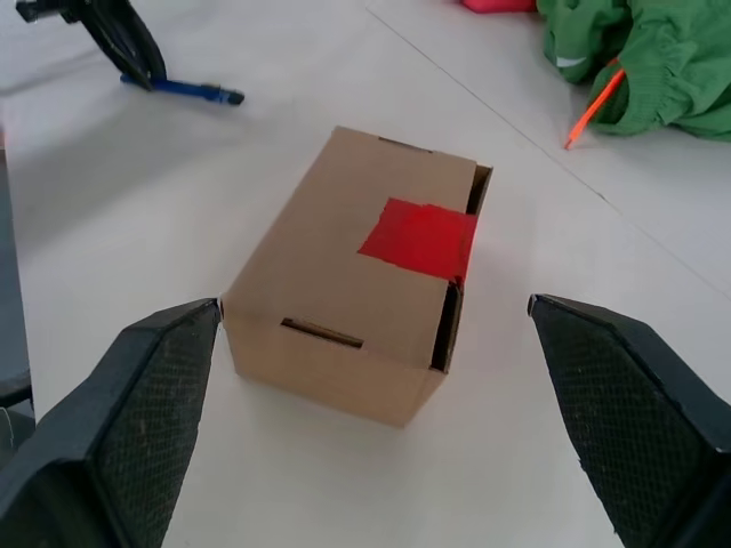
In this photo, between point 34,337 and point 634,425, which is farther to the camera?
point 34,337

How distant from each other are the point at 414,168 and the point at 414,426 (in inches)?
5.44

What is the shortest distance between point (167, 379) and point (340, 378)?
0.123 metres

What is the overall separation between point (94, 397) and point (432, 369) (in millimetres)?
125

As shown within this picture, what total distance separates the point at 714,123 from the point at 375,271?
39.2 centimetres

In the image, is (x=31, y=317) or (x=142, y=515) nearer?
(x=142, y=515)

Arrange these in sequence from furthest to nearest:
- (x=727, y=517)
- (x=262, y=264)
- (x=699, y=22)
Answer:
(x=699, y=22) > (x=262, y=264) > (x=727, y=517)

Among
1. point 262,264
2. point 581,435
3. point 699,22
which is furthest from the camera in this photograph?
point 699,22

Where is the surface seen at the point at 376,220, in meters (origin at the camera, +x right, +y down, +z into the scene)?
(0.010, -0.026, 0.222)

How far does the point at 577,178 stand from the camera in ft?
1.164

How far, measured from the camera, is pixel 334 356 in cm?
17.8

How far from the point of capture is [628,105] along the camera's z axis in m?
0.362

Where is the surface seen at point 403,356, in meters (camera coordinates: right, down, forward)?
(0.017, 0.031, 0.168)

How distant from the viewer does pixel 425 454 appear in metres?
0.199

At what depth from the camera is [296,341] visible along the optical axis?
17.8cm

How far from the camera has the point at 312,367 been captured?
0.190m

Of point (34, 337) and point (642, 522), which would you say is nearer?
point (642, 522)

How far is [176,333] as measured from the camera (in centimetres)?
7.7

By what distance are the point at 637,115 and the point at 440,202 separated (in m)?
0.247

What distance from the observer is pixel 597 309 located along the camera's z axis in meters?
0.084

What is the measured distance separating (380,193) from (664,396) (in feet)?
0.616

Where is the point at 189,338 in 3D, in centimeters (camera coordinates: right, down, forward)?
(-3.1, 1.2, 8.2)

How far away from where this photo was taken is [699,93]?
362 millimetres
